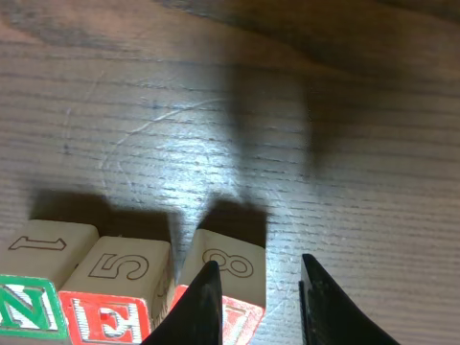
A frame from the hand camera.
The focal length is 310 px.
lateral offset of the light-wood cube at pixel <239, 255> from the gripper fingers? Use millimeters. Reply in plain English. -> Looks like 5 millimetres left.
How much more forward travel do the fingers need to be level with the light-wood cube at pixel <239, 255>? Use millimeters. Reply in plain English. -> Close to 22 millimetres.
